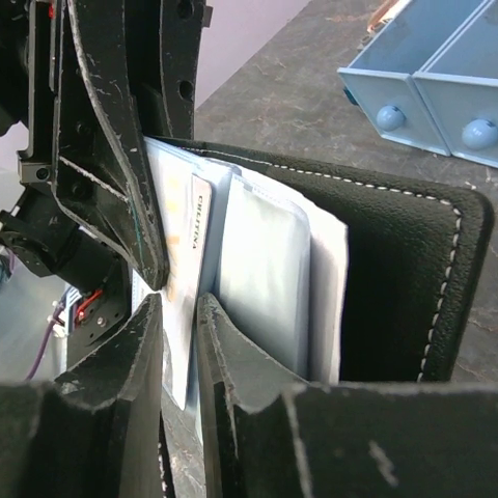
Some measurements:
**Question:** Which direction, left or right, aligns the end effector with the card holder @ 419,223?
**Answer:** Right!

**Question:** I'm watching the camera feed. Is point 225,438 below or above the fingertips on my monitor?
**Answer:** Below

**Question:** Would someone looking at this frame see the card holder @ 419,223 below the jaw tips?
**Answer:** No

